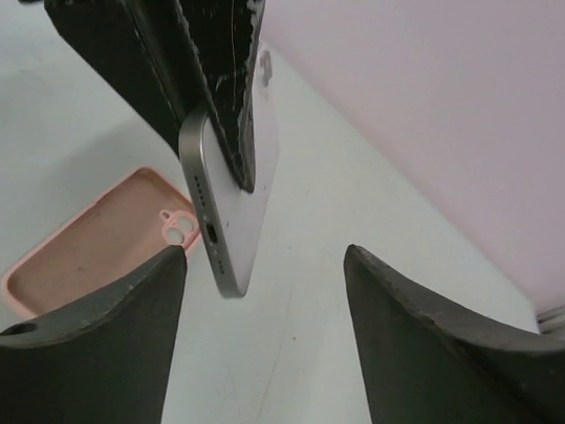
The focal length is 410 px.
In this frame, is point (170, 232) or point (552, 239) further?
point (552, 239)

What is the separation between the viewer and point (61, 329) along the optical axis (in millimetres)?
74

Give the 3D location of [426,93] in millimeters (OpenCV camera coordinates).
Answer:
(202, -168, 583)

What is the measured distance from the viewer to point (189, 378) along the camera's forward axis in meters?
0.269

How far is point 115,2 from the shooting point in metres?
0.095

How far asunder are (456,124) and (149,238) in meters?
0.474

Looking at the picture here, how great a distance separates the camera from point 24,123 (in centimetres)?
29.2

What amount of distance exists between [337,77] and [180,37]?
54.2 centimetres

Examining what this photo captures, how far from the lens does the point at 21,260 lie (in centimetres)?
24.0

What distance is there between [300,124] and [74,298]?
373mm

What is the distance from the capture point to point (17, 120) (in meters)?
0.289

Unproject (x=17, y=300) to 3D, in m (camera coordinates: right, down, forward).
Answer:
(-0.152, 0.051, 0.228)

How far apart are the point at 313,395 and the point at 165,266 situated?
24.6 centimetres

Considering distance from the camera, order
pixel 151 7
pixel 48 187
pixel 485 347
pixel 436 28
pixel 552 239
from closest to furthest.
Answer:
pixel 485 347 → pixel 151 7 → pixel 48 187 → pixel 436 28 → pixel 552 239

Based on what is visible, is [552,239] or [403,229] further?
[552,239]

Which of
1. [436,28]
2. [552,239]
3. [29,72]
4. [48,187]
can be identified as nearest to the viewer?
[48,187]

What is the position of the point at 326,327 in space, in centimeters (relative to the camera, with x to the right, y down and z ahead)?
(3.9, 10.4, 37.4)

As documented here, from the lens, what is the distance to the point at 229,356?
296 mm

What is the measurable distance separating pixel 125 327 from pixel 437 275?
0.527 m

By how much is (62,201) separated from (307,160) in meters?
0.298

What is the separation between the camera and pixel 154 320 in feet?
0.366

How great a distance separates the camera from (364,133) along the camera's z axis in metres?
0.646

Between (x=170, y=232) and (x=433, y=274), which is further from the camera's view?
(x=433, y=274)
